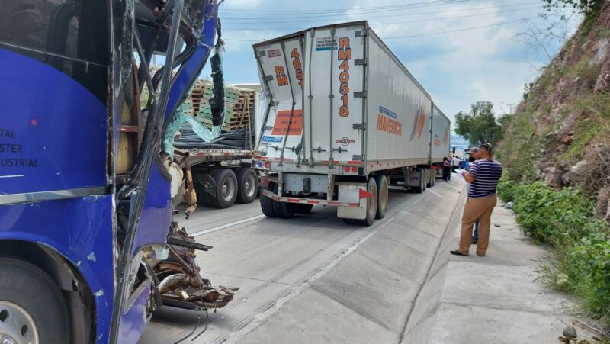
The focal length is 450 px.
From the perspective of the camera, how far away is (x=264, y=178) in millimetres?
10398

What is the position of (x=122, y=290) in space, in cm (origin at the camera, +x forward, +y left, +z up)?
(265, 109, -71)

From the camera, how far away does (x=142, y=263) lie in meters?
3.33

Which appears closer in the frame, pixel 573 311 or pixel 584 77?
pixel 573 311

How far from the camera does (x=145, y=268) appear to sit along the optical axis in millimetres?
3375

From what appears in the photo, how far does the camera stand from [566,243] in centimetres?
597

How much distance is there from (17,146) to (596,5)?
15542 mm

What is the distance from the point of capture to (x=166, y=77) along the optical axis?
9.15 feet

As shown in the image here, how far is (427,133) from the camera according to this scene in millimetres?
19641

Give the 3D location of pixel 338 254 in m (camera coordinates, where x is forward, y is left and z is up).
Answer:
(7.27, -0.54, -1.35)

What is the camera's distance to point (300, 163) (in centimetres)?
974

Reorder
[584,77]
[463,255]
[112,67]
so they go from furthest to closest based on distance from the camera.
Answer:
[584,77] > [463,255] > [112,67]

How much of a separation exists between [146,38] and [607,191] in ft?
20.6

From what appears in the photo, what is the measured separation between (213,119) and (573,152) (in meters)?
7.60

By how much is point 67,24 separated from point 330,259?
17.3 feet

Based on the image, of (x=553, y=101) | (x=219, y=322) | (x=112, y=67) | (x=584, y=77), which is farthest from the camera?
(x=553, y=101)

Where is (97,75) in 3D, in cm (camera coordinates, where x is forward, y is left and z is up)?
(246, 114, 53)

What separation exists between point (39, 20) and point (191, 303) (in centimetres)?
271

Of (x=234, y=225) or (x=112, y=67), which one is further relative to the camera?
(x=234, y=225)

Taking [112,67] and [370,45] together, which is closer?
[112,67]

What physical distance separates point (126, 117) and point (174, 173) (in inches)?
30.4

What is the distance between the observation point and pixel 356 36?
30.0 ft

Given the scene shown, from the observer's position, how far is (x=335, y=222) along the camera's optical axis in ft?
34.3
